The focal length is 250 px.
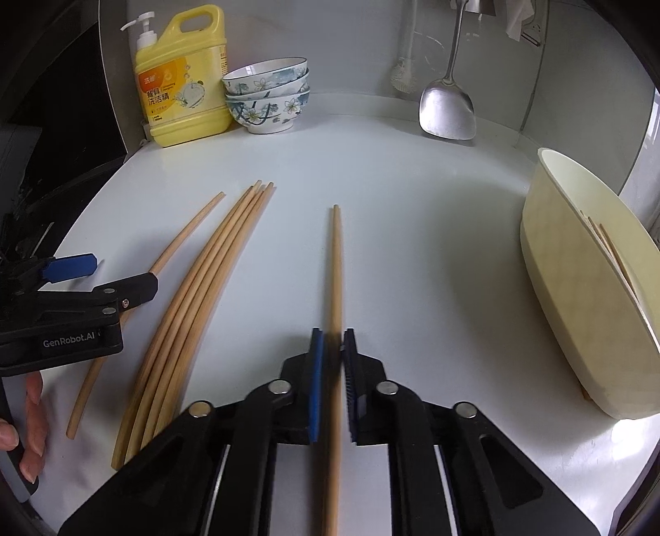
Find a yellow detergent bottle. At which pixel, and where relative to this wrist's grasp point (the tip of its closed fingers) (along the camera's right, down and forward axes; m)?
(186, 91), offset (-0.201, -0.299, 0.104)

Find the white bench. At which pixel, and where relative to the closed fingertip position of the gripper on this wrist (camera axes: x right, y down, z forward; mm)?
(413, 231), offset (62, -74, 56)

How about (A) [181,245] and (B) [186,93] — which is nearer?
(A) [181,245]

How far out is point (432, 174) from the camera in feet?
0.805

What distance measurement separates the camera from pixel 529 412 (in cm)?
10.1

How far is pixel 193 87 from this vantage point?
0.234 metres

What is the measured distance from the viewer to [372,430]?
2.63 inches

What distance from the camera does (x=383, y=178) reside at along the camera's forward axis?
0.231m

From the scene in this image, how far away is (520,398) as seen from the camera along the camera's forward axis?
107 millimetres

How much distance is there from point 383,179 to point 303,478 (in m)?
0.243

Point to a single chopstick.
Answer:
(337,268)

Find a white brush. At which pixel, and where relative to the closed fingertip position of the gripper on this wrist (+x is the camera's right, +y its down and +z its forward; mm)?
(401, 74), offset (110, -362, 160)

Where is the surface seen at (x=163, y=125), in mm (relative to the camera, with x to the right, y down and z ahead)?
(-251, -233, 265)

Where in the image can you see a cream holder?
[577,297]

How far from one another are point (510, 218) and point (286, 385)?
0.260m

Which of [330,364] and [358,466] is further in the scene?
[330,364]

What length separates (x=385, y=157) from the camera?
261mm

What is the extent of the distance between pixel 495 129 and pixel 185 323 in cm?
56.6

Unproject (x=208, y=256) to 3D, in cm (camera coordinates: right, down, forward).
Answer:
(-8.4, -1.7, 15.9)

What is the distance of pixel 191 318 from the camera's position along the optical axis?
13.1 cm

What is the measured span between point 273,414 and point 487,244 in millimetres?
201

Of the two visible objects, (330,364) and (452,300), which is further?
(452,300)

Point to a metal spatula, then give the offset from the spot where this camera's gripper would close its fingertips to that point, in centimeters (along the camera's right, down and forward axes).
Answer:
(448,107), offset (16.6, -28.4, 14.3)
